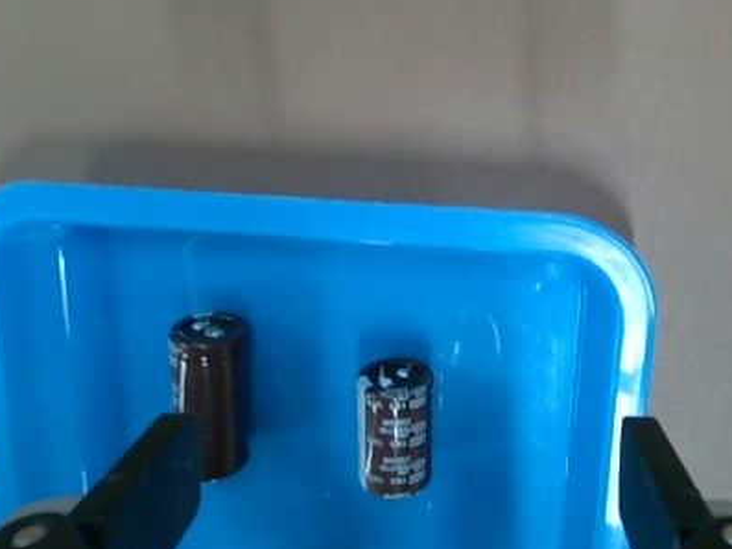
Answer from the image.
What distance is there between the tray at (524,306) and the dark brown capacitor at (209,341)? Roughly is fine. Reply in plain English. -> They're about 123 millimeters apart.
is the dark brown capacitor at (209,341) over 60 millimeters wide
(Y/N) -> N
Tell me how far into the scene the tray sits, measured from the camera. Roughly is fine. Reply in plain English. -> About 284 millimeters from the camera.
The dark brown capacitor at (209,341) — how long is it? Roughly is fine. Reply in plain English. -> It comes to about 66 millimeters.
